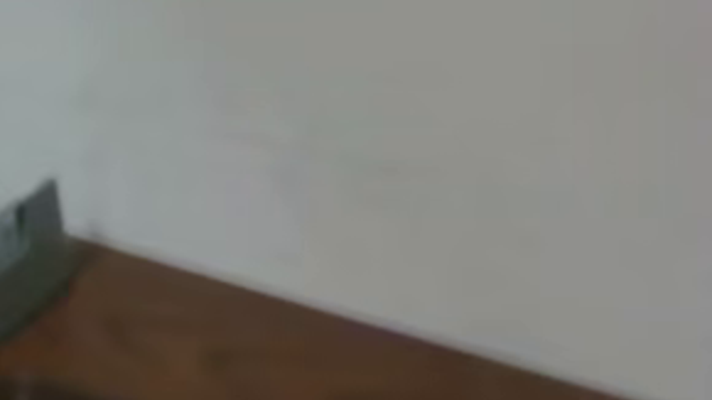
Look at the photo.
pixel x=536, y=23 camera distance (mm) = 550
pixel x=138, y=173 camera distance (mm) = 688
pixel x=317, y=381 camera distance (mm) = 607
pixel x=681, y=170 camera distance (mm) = 563
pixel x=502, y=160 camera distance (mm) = 594
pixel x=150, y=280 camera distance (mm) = 690
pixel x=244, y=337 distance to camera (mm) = 639
